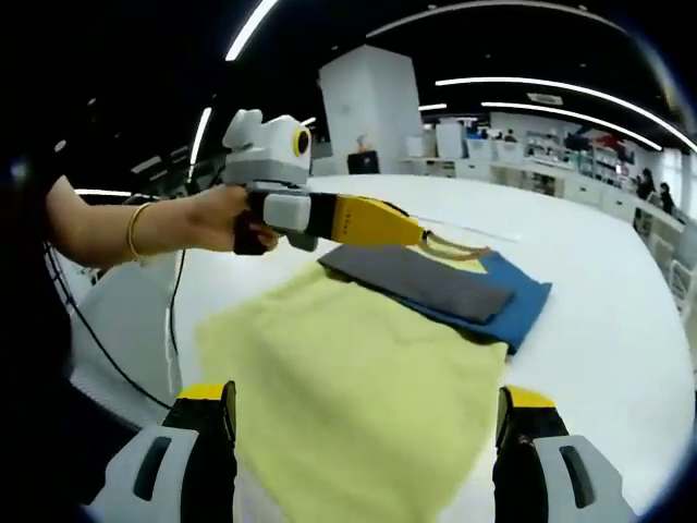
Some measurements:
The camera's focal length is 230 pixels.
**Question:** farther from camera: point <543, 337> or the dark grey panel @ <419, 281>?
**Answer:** dark grey panel @ <419, 281>

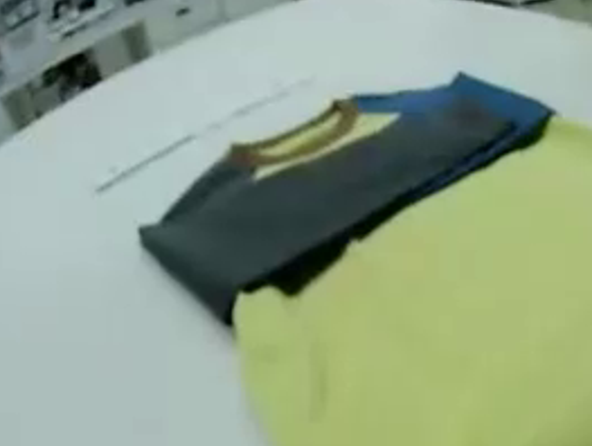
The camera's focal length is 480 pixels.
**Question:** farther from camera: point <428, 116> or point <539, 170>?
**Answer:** point <428, 116>

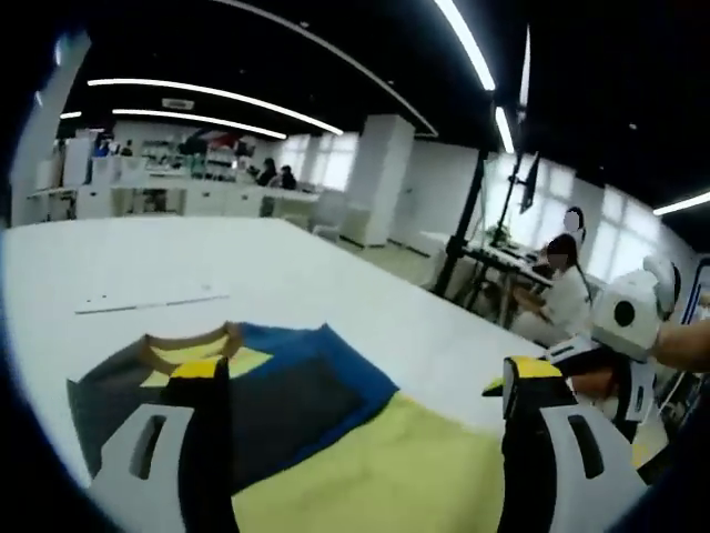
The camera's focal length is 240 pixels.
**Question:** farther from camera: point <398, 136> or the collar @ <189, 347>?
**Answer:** point <398, 136>

